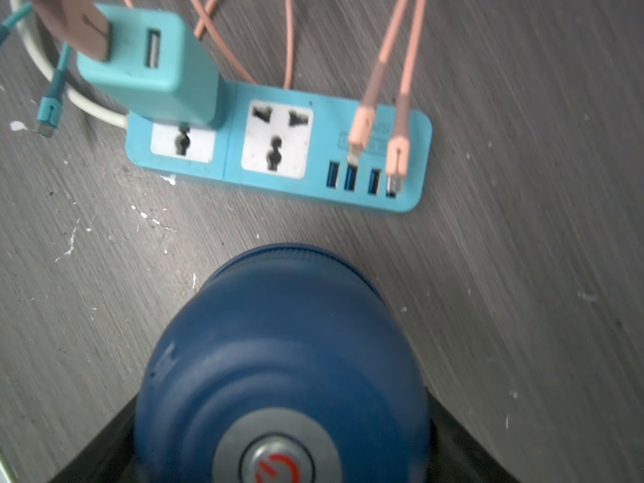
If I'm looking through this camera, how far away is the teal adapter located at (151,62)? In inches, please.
The camera is 3.6 in from the teal adapter located at (151,62).

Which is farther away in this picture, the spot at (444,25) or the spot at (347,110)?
Looks like the spot at (444,25).

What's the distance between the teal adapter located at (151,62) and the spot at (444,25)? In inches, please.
Straight line: 6.7 in.

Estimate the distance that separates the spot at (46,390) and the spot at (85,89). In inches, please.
Roughly 7.6 in in a straight line.

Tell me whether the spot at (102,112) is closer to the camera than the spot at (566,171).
Yes

